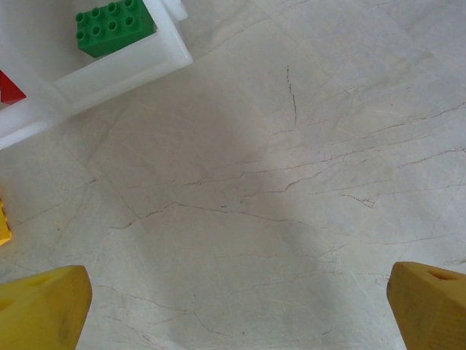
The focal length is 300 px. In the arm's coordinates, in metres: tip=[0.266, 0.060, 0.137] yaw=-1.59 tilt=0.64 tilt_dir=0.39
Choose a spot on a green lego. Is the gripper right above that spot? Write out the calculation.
Green lego: pixel (115, 26)
Going straight down, the gripper lands at: (288, 238)
Gap right in the image ≈ -0.129 m
Gap up in the image ≈ 0.167 m
Image right, in the arm's axes = (cos(yaw), sin(yaw)) = (cos(-1.59), sin(-1.59)) = (-0.019, -1.000)
Image up, in the arm's axes = (-sin(yaw), cos(yaw)) = (1.000, -0.019)
Move = gap right * image right + gap up * image up = -0.129 * (-0.019, -1.000) + 0.167 * (1.000, -0.019) = (0.169, 0.126) m
Goal = tip + move = (0.266, 0.060) + (0.169, 0.126) = (0.435, 0.186) m
Length of the move = sqrt(0.169^2 + 0.126^2) = 0.211 m
Lined up (within 0.02 m)? 0.211 >= 0.02, so no
